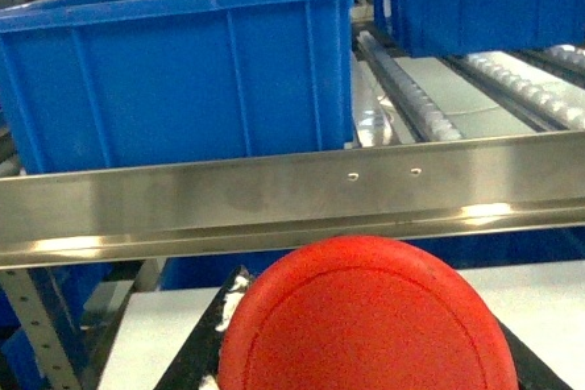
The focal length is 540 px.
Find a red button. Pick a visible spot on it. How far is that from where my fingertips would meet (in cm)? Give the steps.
Where the fingertips would meet: at (335, 288), depth ~ 10.0 cm
Red button: at (369, 356), depth ~ 6.9 cm
Ahead = object depth - fingertip depth = 6.9 - 10.0 = -3.1 cm
Right of the fingertips ~ 0.2 cm
Down from the fingertips ~ 0.2 cm
Distance = sqrt(ahead**2 + right**2 + down**2) = sqrt((-3.1)**2 + 0.2**2 + 0.2**2) = 3.1 cm
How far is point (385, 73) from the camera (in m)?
0.893
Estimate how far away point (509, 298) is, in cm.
55.8
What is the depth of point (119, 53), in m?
0.462
